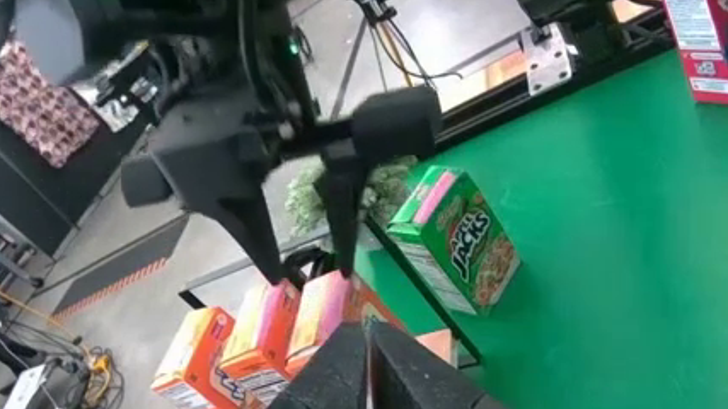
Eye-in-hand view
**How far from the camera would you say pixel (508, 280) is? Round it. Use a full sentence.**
Pixel (508, 280) is at a depth of 50 cm.

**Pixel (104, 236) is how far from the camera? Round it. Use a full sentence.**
In this image, the depth of pixel (104, 236) is roughly 466 cm.

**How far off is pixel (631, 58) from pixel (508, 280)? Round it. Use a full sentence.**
The 3D distance between pixel (508, 280) and pixel (631, 58) comes to 31 cm.

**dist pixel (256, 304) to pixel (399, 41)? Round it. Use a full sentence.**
Measured in 3D, the distance from pixel (256, 304) to pixel (399, 41) is 107 cm.

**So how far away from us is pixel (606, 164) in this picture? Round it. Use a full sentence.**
As far as I can tell, pixel (606, 164) is 55 cm from the camera.

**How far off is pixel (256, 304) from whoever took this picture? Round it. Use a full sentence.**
Pixel (256, 304) appears at a camera distance of 40 cm.

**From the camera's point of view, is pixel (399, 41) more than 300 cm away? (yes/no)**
no

